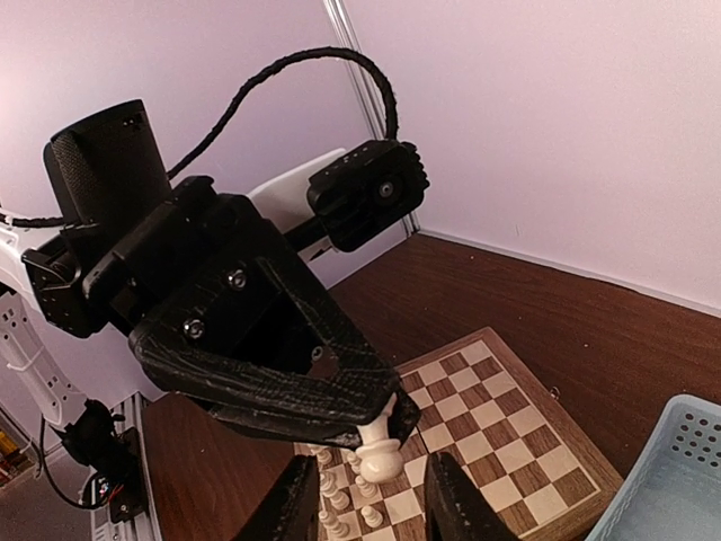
Given the gripper's current pointing direction, how far ahead of the fingertips is the light-blue basket at (647, 502), in inches? Digits only. 2.6
Checking alignment with the light-blue basket at (647, 502): does the arm go left or right? right
How much higher or lower than the tool line is the light-blue basket at (647, 502), as seen by the wrist camera, in inches? 7.7 down
